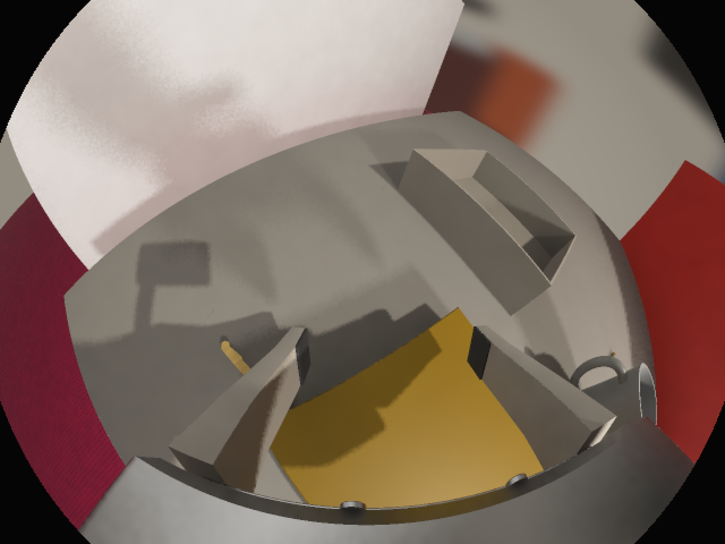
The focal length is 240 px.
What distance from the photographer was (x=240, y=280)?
6.79 inches

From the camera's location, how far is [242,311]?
0.523 feet

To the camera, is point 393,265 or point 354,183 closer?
point 393,265

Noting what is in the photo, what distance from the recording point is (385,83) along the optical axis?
0.568 m

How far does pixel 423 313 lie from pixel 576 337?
0.238 meters

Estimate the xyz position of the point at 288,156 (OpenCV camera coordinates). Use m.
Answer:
(-0.100, -0.154, 0.285)

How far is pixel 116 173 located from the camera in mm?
192

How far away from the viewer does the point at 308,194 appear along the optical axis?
9.73 inches

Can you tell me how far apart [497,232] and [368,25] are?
57.3cm

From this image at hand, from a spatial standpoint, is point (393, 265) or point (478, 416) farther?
point (393, 265)

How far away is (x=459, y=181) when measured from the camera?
342 mm

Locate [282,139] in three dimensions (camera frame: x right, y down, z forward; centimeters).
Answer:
(-17.6, -29.1, 45.2)

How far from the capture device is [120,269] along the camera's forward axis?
5.65 inches

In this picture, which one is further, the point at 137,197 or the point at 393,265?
the point at 137,197

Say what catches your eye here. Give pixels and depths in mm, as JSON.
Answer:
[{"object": "box", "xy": [404, 430], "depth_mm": 114}, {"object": "bin", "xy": [482, 229], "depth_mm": 210}, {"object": "mug", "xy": [604, 387], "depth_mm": 120}]

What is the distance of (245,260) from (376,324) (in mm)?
120

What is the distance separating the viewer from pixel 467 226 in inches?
8.81

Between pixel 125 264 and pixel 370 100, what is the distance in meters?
0.711
